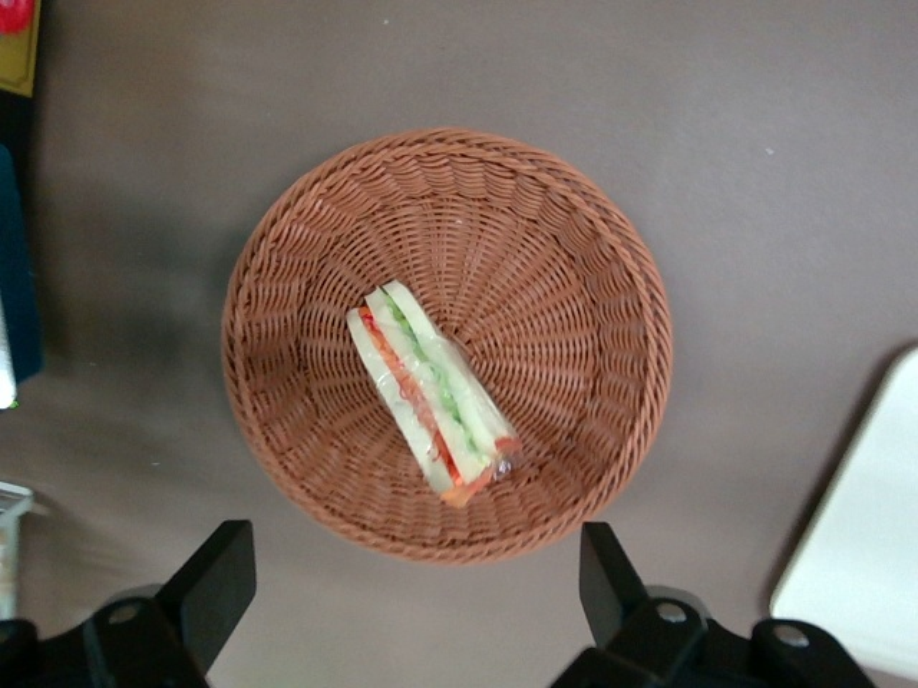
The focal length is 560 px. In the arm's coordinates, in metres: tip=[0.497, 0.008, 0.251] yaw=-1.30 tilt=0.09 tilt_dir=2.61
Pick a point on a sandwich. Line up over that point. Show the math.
Sandwich: pixel (433, 399)
Going straight down, the gripper lands at: (458, 374)
Gap right in the image ≈ -0.014 m
Gap up in the image ≈ -0.013 m
Image right, in the arm's axes = (cos(yaw), sin(yaw)) = (cos(-1.30), sin(-1.30)) = (0.267, -0.964)
Image up, in the arm's axes = (-sin(yaw), cos(yaw)) = (0.964, 0.267)
Move = gap right · image right + gap up · image up = -0.014 · (0.267, -0.964) + (-0.013) · (0.964, 0.267) = (-0.016, 0.010) m
Target = tip + move = (0.497, 0.008) + (-0.016, 0.010) = (0.481, 0.018) m
Length of the move = √((-0.016)² + 0.010²) = 0.019 m
Lined up already (within 0.02 m)? 0.019 < 0.02, so yes
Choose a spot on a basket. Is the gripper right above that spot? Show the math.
Basket: pixel (531, 287)
Going straight down, the gripper lands at: (458, 374)
Gap right in the image ≈ 0.047 m
Gap up in the image ≈ 0.044 m
Image right, in the arm's axes = (cos(yaw), sin(yaw)) = (cos(-1.30), sin(-1.30)) = (0.267, -0.964)
Image up, in the arm's axes = (-sin(yaw), cos(yaw)) = (0.964, 0.267)
Move = gap right · image right + gap up · image up = 0.047 · (0.267, -0.964) + 0.044 · (0.964, 0.267) = (0.055, -0.034) m
Target = tip + move = (0.497, 0.008) + (0.055, -0.034) = (0.552, -0.026) m
Length of the move = √(0.055² + (-0.034)²) = 0.065 m
Lined up (within 0.02 m)? 0.065 ≥ 0.02, so no
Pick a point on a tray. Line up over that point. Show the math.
Tray: pixel (862, 559)
Going straight down, the gripper lands at: (458, 374)
Gap right in the image ≈ 0.312 m
Gap up in the image ≈ -0.174 m
Image right, in the arm's axes = (cos(yaw), sin(yaw)) = (cos(-1.30), sin(-1.30)) = (0.267, -0.964)
Image up, in the arm's axes = (-sin(yaw), cos(yaw)) = (0.964, 0.267)
Move = gap right · image right + gap up · image up = 0.312 · (0.267, -0.964) + (-0.174) · (0.964, 0.267) = (-0.084, -0.347) m
Target = tip + move = (0.497, 0.008) + (-0.084, -0.347) = (0.413, -0.339) m
Length of the move = √((-0.084)² + (-0.347)²) = 0.357 m
Lined up already (within 0.02 m)? 0.357 ≥ 0.02, so no
